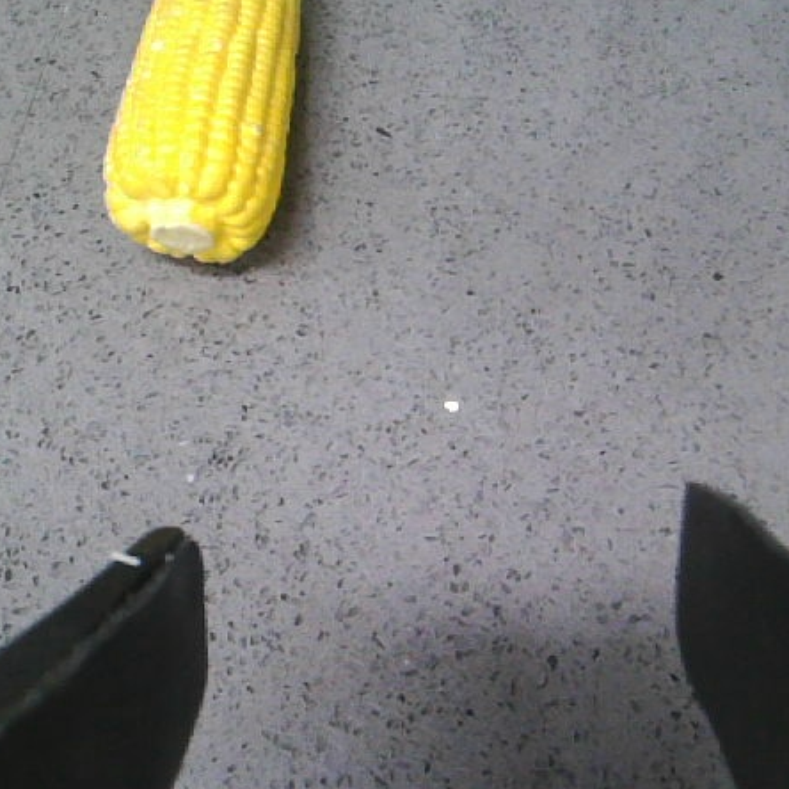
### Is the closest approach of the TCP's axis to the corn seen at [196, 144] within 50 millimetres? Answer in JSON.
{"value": false}

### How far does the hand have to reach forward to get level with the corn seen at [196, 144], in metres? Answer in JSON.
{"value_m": 0.152}

